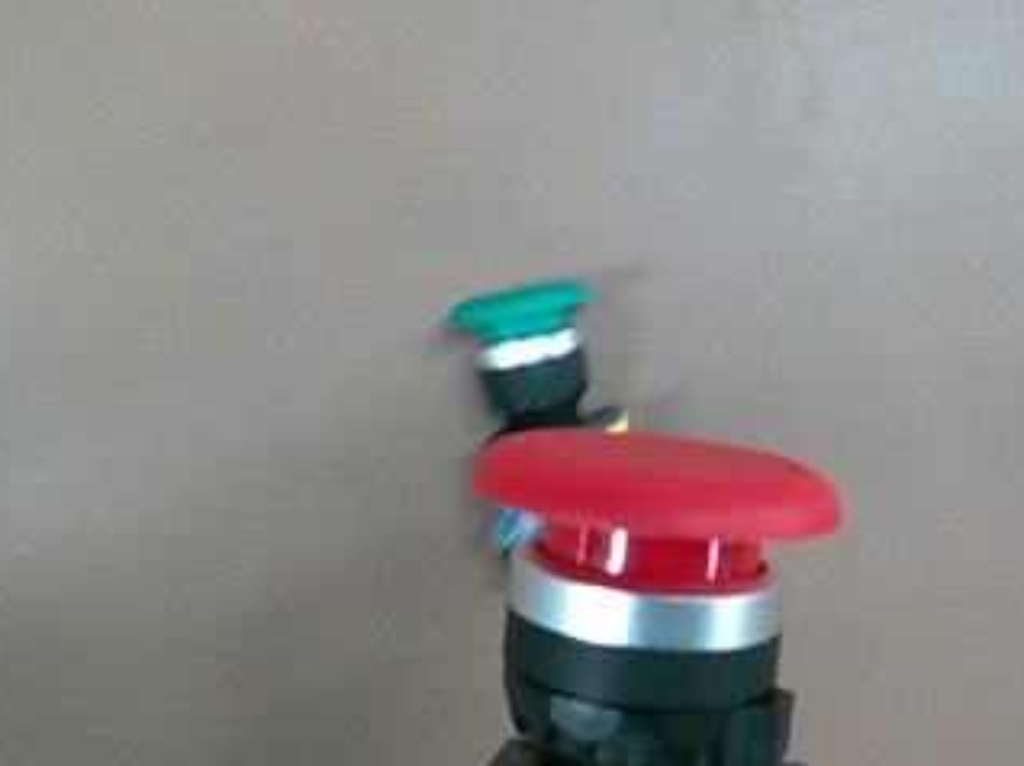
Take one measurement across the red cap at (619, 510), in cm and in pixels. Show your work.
Physical size: about 3.6 cm
Edges: (492, 502), (835, 524)
Apparent size = sqrt((835 - 492)^2 + (524 - 502)^2) = 344 px
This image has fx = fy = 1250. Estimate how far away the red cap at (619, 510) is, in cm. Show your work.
Distance from the camera = focal length * physical size / apparent size = 1250 * 3.6 / 344 = 13.1 cm
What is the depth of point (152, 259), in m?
0.349
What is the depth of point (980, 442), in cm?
36.4
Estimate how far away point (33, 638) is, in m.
0.363
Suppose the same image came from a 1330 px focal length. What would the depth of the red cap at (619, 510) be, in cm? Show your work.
Distance from the camera = focal length * physical size / apparent size = 1330 * 3.6 / 344 = 13.9 cm
